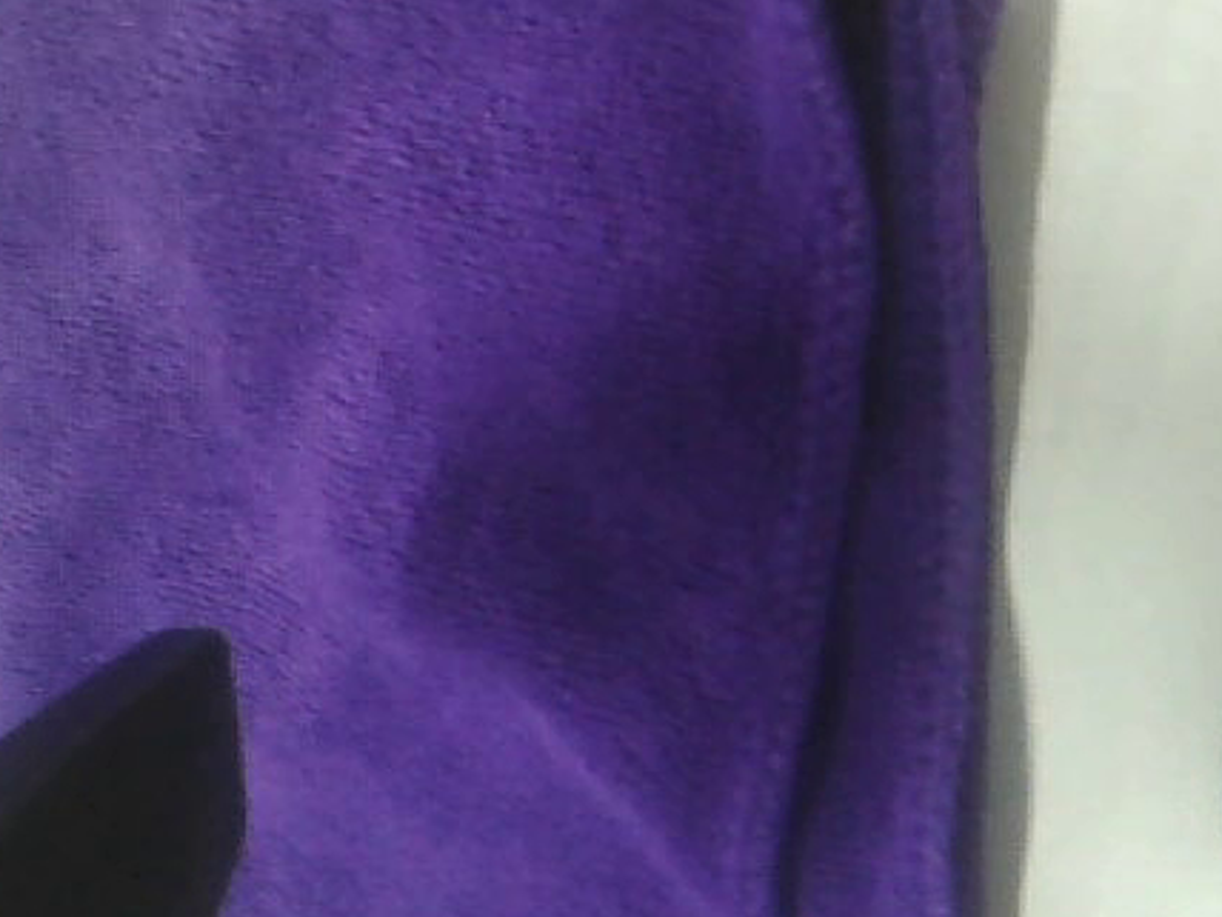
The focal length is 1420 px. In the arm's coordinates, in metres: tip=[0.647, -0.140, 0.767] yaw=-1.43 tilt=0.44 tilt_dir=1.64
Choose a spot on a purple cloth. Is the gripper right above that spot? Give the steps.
Purple cloth: pixel (401, 238)
Spot straight below the gripper: (736, 725)
Gap right in the image ≈ -0.031 m
Gap up in the image ≈ 0.039 m
Image right, in the arm's axes = (cos(yaw), sin(yaw)) = (cos(-1.43), sin(-1.43)) = (0.140, -0.990)
Image up, in the arm's axes = (-sin(yaw), cos(yaw)) = (0.990, 0.140)
Move = gap right · image right + gap up · image up = -0.031 · (0.140, -0.990) + 0.039 · (0.990, 0.140) = (0.034, 0.036) m
Goal = tip + move = (0.647, -0.140) + (0.034, 0.036) = (0.681, -0.104) m
Distance to move = √(0.034² + 0.036²) = 0.050 m
Lined up (within 0.02 m)? 0.050 ≥ 0.02, so no
